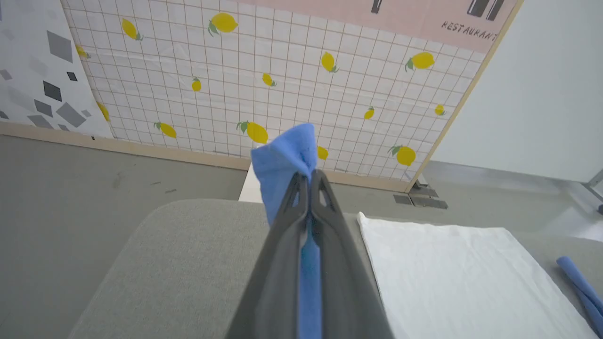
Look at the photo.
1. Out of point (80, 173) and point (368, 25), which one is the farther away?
Point (80, 173)
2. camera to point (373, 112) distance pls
820 mm
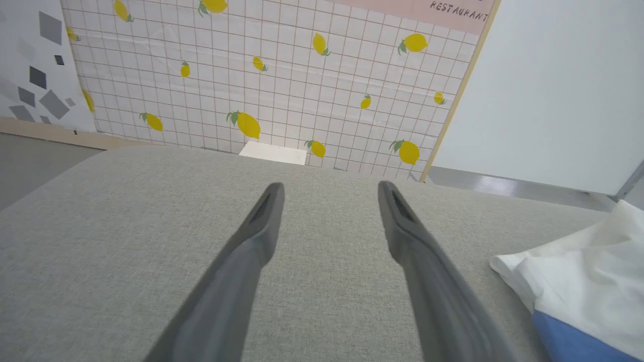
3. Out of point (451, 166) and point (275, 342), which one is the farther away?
Point (451, 166)
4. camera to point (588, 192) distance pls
1213 mm
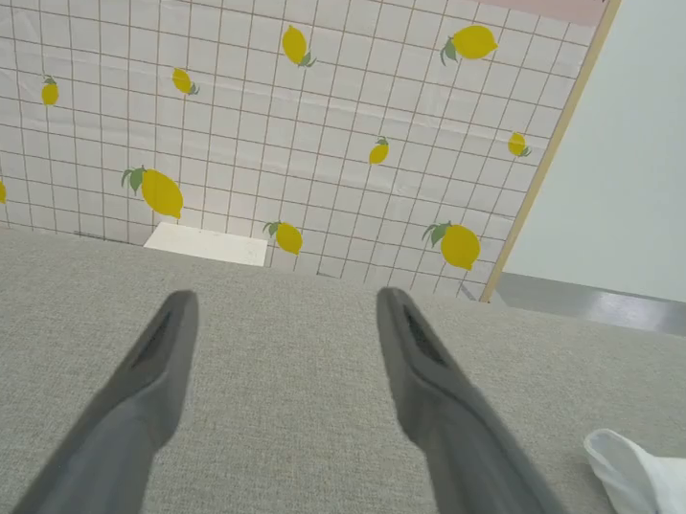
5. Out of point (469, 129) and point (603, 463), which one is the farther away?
Point (469, 129)
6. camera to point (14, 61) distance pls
752 mm
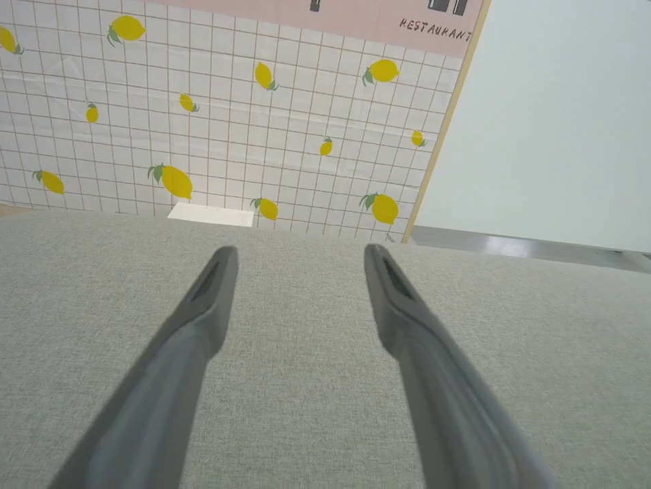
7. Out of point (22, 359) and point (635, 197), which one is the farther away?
Point (635, 197)
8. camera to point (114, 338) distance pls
239 mm
